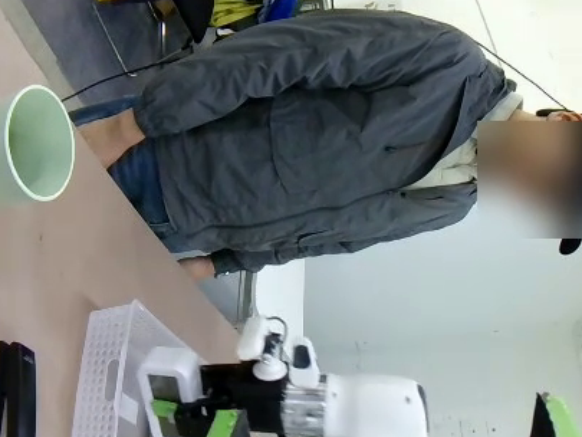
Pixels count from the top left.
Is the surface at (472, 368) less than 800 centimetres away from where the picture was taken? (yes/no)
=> yes
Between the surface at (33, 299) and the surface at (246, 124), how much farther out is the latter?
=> 31.5 centimetres
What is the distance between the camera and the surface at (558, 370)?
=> 309.1 centimetres
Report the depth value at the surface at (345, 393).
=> 59.1 centimetres
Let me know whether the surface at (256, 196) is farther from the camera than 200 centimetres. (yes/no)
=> no
